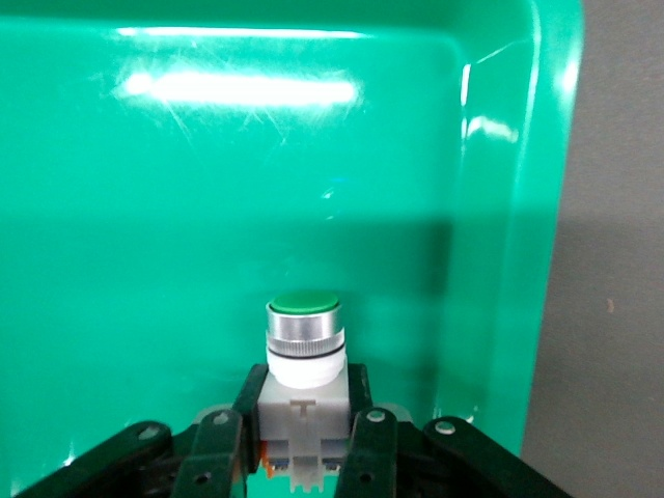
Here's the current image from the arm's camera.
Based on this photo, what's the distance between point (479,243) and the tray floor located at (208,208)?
0.101 m.
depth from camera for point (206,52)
0.143 m.
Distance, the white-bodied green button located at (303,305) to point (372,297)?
0.034 m.
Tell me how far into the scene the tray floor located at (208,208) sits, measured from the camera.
0.155 m.
